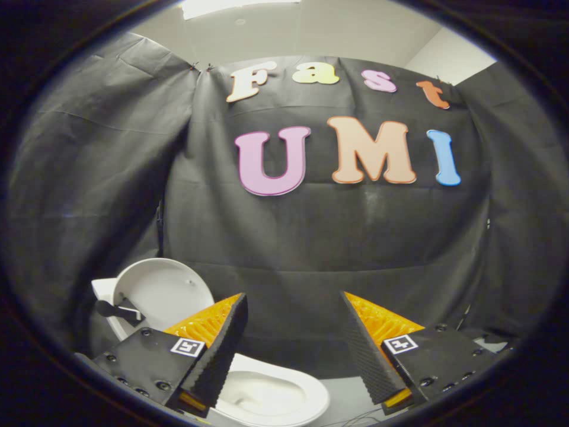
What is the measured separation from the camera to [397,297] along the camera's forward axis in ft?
1.977

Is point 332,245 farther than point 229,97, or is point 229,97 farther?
point 229,97

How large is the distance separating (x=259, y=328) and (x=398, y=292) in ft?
1.909

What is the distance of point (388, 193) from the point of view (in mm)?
622

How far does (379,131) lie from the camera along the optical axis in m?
0.623

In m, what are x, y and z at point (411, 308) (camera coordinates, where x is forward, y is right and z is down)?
(0.588, 0.525, 0.453)

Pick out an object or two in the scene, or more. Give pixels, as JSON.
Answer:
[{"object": "toilet bowl", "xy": [273, 394]}, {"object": "small dark fitting", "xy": [116, 309]}, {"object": "toilet lid", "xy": [164, 290]}, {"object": "black cloth wall", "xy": [89, 178]}, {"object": "pale ceiling", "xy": [326, 29]}]

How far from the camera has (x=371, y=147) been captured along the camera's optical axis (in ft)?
2.050

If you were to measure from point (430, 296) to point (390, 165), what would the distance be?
25.60 inches

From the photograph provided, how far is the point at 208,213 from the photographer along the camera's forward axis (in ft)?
2.358

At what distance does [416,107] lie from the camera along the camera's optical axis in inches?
24.31

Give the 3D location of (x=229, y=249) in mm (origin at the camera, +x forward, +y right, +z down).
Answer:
(695, -209, 154)

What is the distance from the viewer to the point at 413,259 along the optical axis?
0.606 metres

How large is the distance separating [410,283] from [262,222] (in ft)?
2.111

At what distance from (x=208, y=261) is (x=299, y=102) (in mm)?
815

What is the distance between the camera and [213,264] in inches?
27.37

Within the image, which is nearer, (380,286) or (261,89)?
(380,286)
